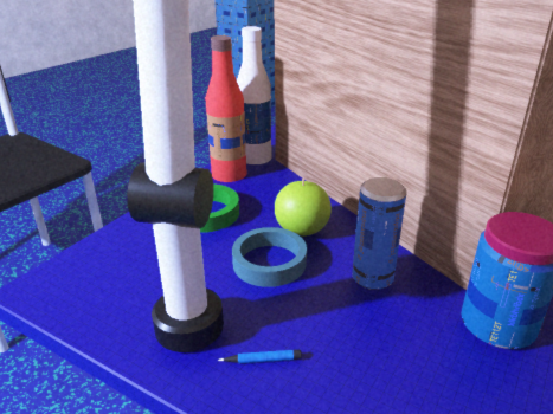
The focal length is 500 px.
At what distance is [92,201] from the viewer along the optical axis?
1617mm

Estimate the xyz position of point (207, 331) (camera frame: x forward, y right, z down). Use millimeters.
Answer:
(528, -71, 130)

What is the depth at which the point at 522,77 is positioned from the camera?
0.467 m

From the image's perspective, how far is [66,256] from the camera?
0.681 m

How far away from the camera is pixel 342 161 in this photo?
750mm

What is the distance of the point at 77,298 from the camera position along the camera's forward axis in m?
0.610

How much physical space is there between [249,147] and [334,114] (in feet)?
0.680

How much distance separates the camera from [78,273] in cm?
64.9

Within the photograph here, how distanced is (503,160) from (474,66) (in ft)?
0.336

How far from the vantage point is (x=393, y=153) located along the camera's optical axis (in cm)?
65.0

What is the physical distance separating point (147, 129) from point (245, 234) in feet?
0.898

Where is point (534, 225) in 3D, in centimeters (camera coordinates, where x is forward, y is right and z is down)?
(50.1, 26.6, 1.9)

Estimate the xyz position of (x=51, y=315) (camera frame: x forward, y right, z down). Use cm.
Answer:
(58.7, -25.4, 12.3)

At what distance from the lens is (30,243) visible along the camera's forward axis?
6.564ft

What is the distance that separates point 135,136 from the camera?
112.69 inches

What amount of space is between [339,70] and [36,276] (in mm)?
479
